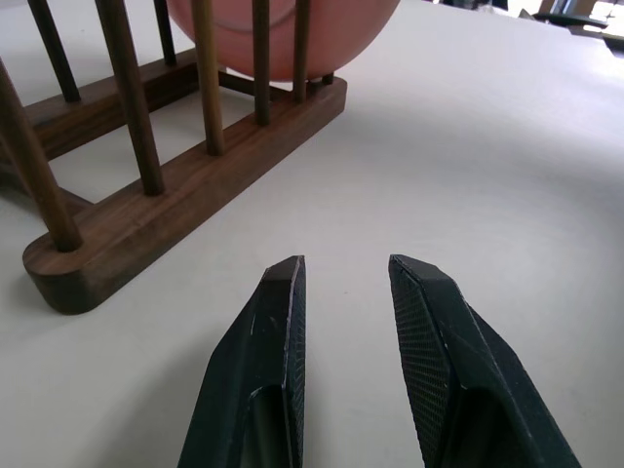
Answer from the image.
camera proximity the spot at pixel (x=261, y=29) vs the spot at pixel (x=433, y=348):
the spot at pixel (x=433, y=348)
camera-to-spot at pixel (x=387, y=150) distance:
23.0 cm
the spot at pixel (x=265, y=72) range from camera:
18.3 cm
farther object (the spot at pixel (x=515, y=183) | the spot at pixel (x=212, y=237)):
the spot at pixel (x=515, y=183)
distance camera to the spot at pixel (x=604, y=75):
36.8 cm
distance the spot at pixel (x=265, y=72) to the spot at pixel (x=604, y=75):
36.5 cm
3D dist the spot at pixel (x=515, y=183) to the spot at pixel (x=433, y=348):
17.8 cm
